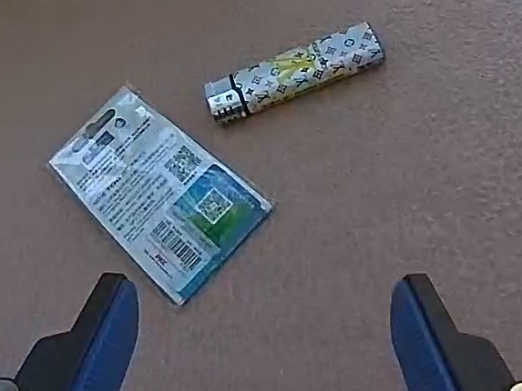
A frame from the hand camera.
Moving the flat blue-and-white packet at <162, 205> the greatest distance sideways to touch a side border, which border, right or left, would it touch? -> right
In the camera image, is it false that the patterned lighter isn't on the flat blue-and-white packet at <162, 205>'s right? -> yes
